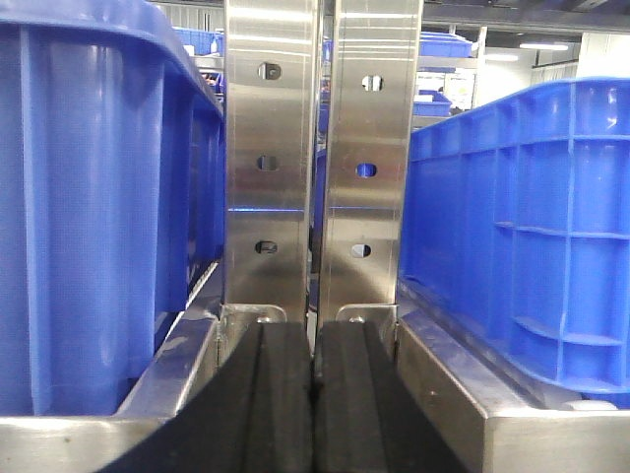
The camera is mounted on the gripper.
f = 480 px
- Guess how far the spot at pixel (231, 79) is from the lens. Give it in cm. A rough figure will do. Tell me briefly.
- 26 cm from the camera.
- Any idea how far the spot at pixel (70, 385) is from the spot at pixel (447, 308), in cm? A rough figure will do. Answer in a sentence.
- The distance is about 28 cm.
- How long would a straight line from the spot at pixel (596, 22) to the spot at pixel (154, 264) be, in cm? A rough figure will do. Tell me briefly.
- Straight line: 133 cm.
- Which of these is closer to the viewer: the spot at pixel (419, 155) or the spot at pixel (596, 22)? Answer in a sentence.
- The spot at pixel (419, 155) is closer to the camera.
